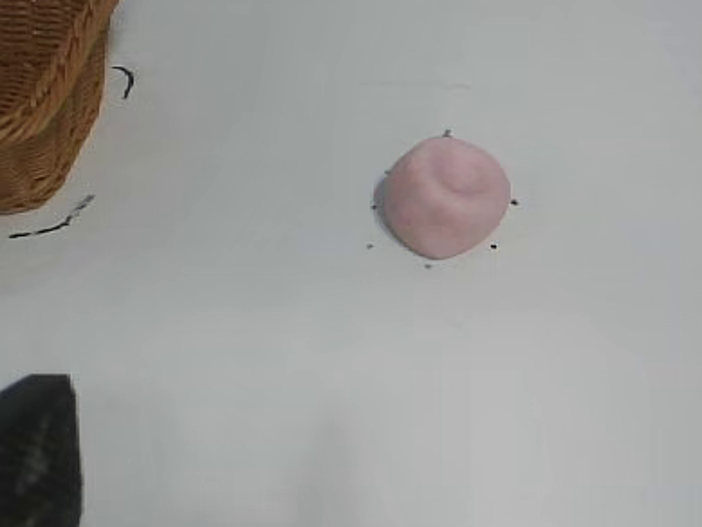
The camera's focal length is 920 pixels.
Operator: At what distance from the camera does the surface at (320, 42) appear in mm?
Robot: Approximately 608 mm
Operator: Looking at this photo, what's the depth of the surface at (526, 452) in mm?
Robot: Approximately 391 mm
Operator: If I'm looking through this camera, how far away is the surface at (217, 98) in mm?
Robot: Approximately 569 mm
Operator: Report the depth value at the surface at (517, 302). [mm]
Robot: Approximately 446 mm
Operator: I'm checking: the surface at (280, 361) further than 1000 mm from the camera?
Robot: No
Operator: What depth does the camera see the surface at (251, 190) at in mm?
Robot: Approximately 510 mm
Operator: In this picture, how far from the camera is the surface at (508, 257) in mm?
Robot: Approximately 467 mm
